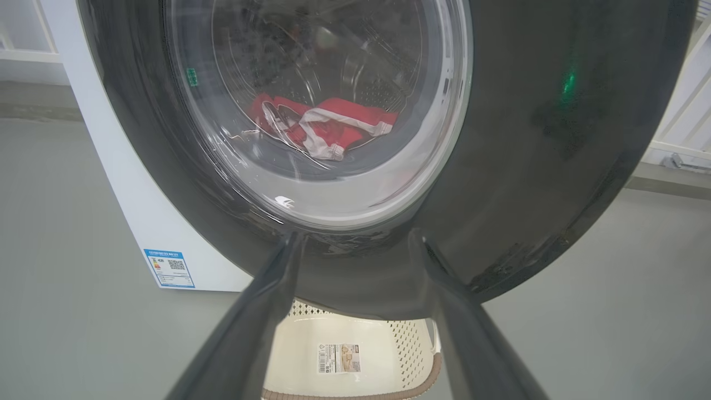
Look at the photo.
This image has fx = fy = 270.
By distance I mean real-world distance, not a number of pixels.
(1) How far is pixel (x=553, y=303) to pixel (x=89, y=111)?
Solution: 99.5 cm
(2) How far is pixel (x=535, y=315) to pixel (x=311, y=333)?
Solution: 53.2 cm
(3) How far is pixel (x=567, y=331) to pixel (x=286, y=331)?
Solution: 63.8 cm
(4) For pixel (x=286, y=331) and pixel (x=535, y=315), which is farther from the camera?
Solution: pixel (x=535, y=315)
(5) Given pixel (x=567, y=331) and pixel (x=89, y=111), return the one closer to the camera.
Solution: pixel (x=89, y=111)
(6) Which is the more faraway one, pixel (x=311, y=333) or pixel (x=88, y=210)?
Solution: pixel (x=88, y=210)
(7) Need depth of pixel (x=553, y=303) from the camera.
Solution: 68.0 cm
